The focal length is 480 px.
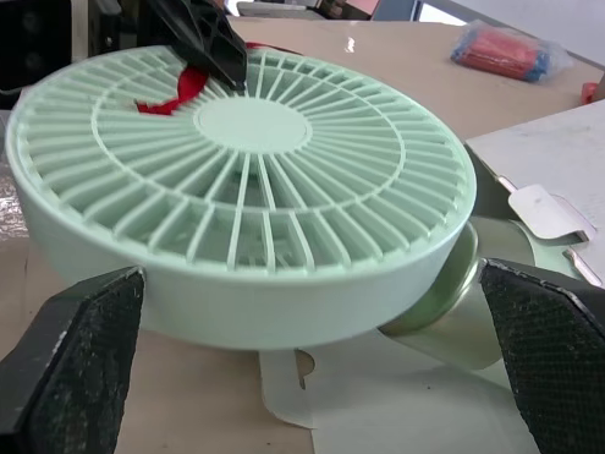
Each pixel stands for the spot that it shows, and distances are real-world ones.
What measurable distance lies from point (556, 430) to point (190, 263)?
0.233 feet

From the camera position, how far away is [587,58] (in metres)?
0.79

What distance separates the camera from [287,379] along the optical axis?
0.21 m

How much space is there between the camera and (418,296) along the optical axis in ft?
0.43

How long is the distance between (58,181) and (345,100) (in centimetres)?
10.2

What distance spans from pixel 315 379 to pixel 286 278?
0.13 metres

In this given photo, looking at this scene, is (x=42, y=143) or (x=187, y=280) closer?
(x=187, y=280)

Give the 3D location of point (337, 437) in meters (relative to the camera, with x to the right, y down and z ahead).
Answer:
(0.014, 0.084, 0.188)

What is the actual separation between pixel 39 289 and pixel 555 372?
230 mm

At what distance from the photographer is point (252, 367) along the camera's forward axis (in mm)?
210

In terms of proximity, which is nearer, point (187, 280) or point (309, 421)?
point (187, 280)

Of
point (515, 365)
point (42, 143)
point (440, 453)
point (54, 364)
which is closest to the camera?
point (54, 364)

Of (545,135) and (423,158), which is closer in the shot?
(423,158)

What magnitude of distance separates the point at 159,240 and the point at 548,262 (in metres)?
0.13

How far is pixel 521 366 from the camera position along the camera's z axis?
8.9cm

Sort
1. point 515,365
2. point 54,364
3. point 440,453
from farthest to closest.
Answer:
1. point 440,453
2. point 515,365
3. point 54,364

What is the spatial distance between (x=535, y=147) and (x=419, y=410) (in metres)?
0.12

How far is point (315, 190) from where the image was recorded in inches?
4.82

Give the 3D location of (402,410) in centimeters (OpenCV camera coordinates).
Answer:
(4.2, 7.8, 20.2)

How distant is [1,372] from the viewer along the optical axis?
58 millimetres

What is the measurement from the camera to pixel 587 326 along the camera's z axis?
71mm

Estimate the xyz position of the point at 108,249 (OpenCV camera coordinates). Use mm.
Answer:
(-41, 5, 97)

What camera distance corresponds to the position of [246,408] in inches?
7.61
